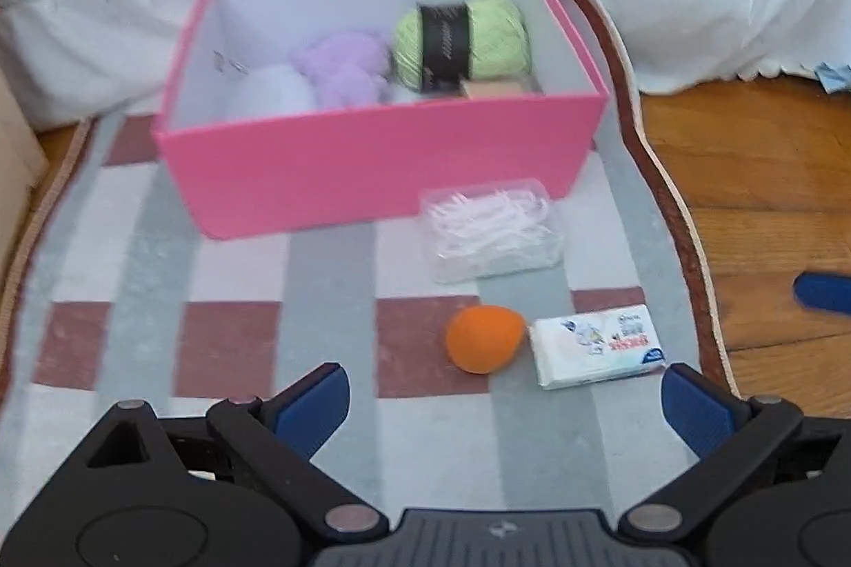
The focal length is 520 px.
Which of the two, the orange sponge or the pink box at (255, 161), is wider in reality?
The pink box.
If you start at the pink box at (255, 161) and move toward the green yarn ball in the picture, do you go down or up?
Up.
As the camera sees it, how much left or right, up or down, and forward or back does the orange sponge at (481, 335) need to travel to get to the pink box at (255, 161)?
Left by 137 mm, up by 102 mm, back by 8 mm.
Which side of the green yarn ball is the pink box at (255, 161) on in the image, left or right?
Left.
